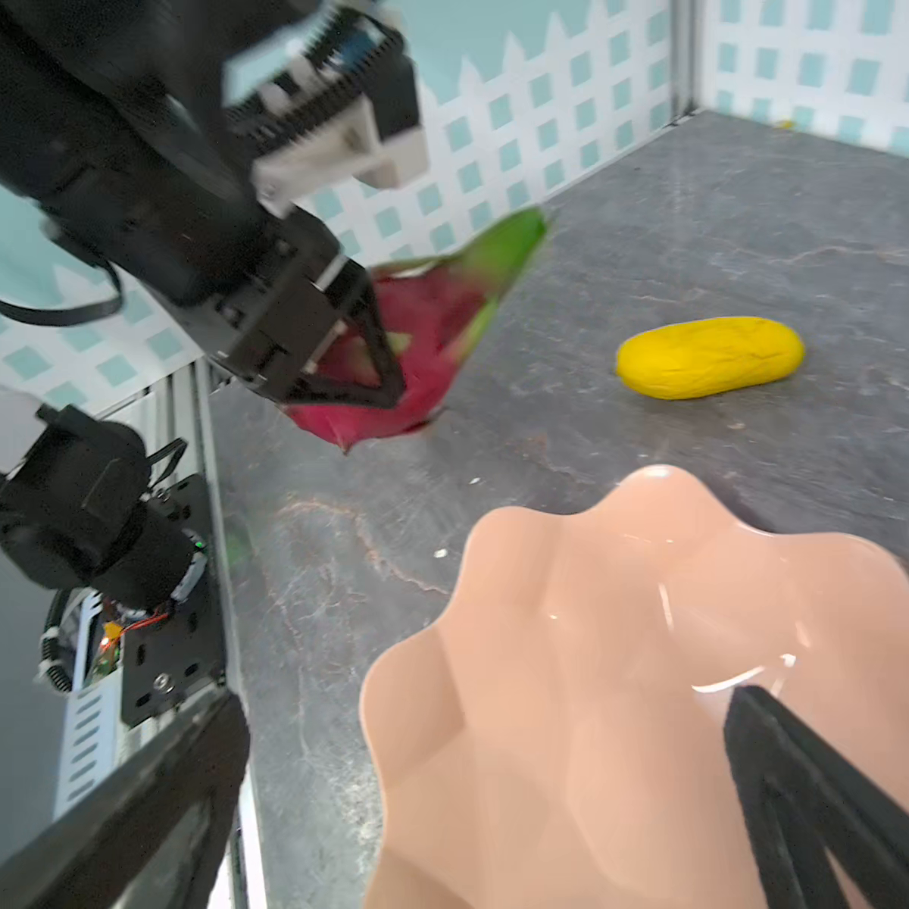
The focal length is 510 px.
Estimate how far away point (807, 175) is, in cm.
51.7
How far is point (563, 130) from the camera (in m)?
0.681
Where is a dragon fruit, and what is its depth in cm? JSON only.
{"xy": [440, 295], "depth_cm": 28.8}
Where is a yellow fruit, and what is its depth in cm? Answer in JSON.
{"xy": [703, 357], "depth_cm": 35.2}
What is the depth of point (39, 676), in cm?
38.6
